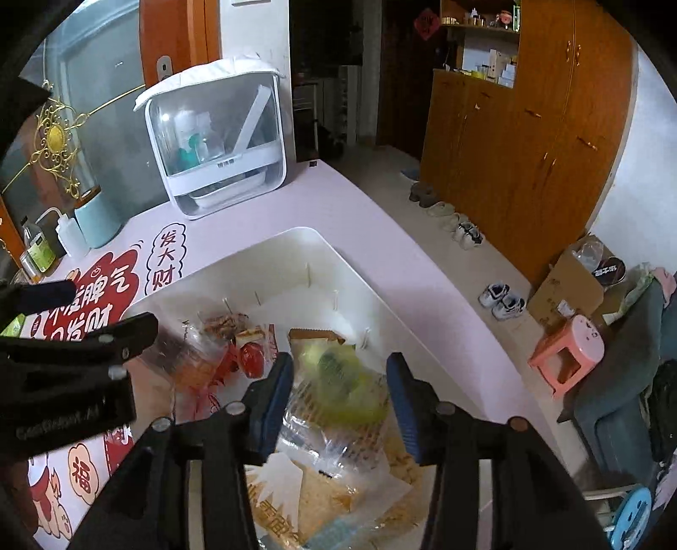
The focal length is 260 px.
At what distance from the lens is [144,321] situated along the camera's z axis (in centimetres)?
12.3

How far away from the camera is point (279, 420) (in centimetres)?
8.4

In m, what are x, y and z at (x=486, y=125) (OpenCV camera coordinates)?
(0.923, -1.042, 1.182)

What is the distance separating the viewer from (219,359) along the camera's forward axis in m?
0.219

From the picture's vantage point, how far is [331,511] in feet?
0.455

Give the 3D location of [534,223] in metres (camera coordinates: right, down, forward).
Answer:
(1.157, -0.402, 1.175)

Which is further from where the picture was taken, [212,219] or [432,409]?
[212,219]

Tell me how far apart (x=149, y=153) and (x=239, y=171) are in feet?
1.044

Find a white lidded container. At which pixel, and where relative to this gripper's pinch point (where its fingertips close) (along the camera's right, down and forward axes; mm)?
(216, 139), offset (-230, -318, 251)

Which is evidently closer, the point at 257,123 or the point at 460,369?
the point at 460,369

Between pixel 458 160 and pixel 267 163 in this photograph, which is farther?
pixel 458 160

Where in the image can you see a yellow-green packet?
[342, 376]

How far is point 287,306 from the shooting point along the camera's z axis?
317 millimetres

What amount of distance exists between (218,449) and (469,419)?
0.076 metres

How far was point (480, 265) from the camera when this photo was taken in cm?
142.9

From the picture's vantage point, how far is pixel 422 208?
1826 millimetres

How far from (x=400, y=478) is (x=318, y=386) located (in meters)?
0.100

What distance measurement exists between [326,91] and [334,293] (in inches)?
113.76

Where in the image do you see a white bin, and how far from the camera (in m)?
[351, 270], 0.240 m

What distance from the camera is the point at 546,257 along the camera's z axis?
3.838 feet

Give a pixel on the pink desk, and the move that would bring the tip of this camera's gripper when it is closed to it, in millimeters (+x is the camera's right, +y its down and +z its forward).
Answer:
(369, 206), offset (57, -199, 345)
